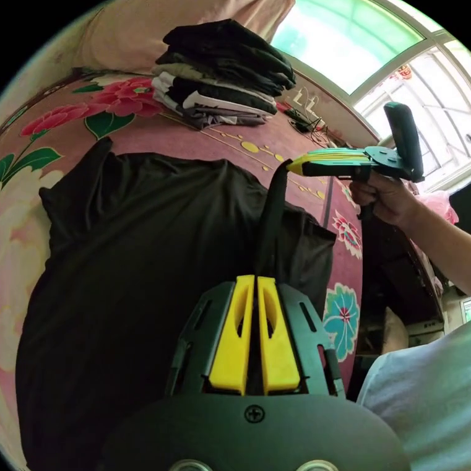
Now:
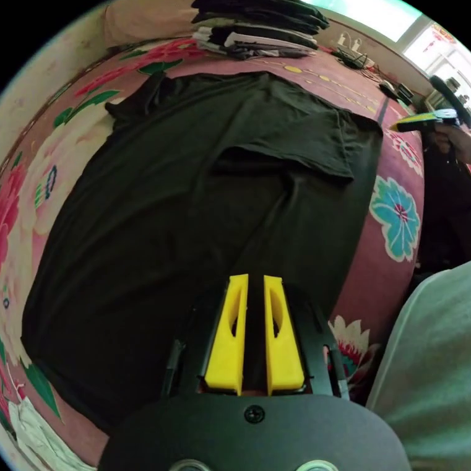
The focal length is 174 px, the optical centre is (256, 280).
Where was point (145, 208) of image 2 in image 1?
[127, 385]
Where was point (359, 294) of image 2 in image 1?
hidden
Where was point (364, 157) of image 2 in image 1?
[317, 275]
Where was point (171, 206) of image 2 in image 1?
[155, 383]
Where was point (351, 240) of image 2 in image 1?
hidden
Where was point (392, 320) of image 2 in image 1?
hidden
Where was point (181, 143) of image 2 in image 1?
[142, 295]
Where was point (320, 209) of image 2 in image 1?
hidden
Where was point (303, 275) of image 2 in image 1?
hidden
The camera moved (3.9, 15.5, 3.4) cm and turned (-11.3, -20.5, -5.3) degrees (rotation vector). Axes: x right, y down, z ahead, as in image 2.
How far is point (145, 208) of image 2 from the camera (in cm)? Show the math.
Match in image 1: (127, 385)
Lens distortion: too large to triangulate
Depth: about 16.8 cm
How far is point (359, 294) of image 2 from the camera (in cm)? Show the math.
Match in image 1: hidden, so can't triangulate
Depth: about 20.1 cm
